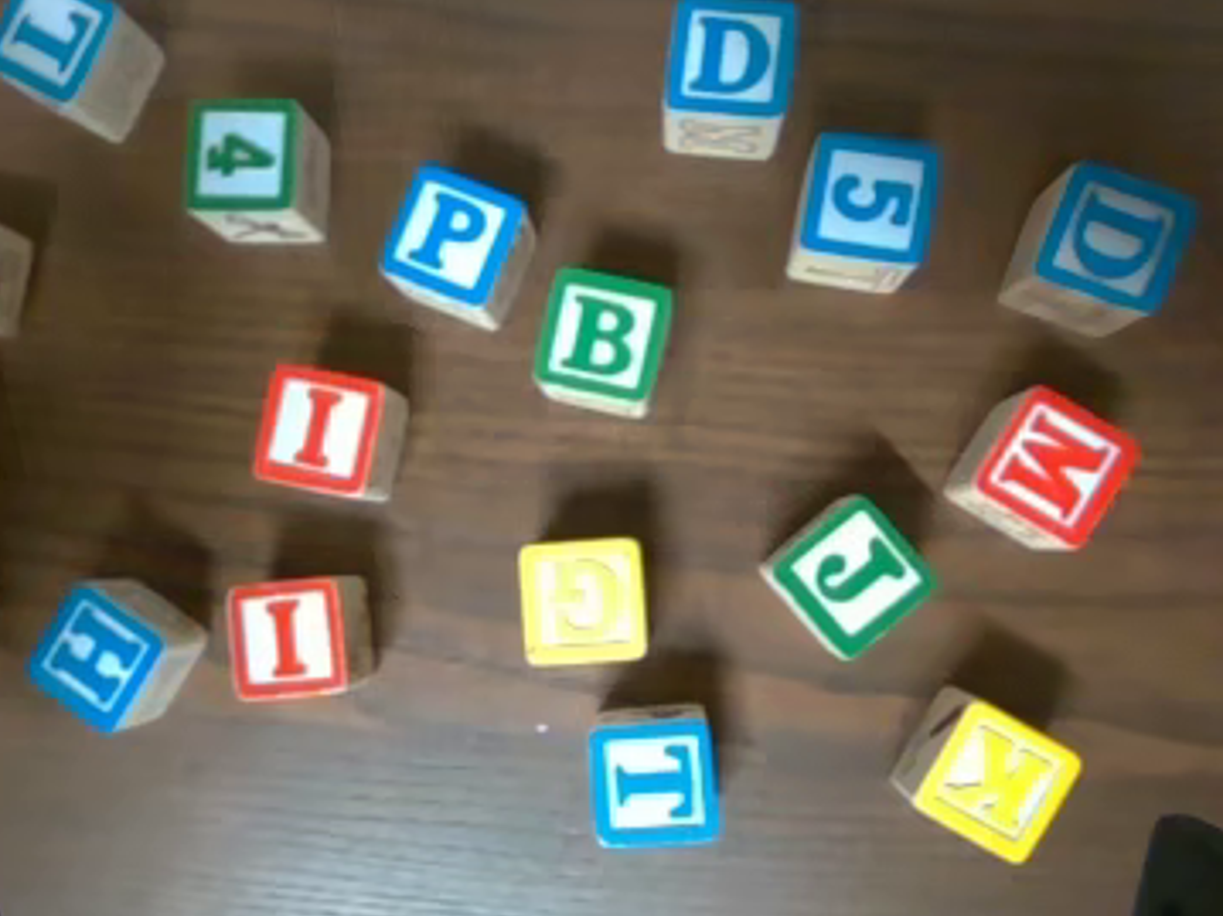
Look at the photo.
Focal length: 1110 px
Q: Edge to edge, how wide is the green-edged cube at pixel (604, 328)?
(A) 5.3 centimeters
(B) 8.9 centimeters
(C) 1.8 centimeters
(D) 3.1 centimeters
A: (D) 3.1 centimeters
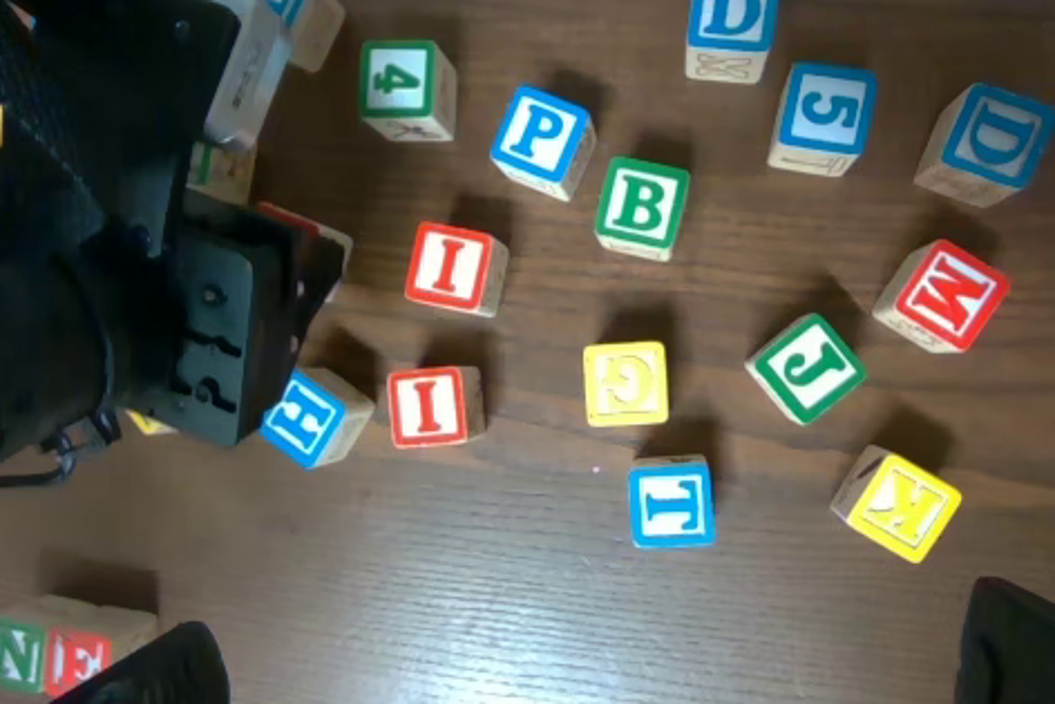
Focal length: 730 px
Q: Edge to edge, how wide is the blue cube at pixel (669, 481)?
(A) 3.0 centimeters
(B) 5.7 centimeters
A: (A) 3.0 centimeters
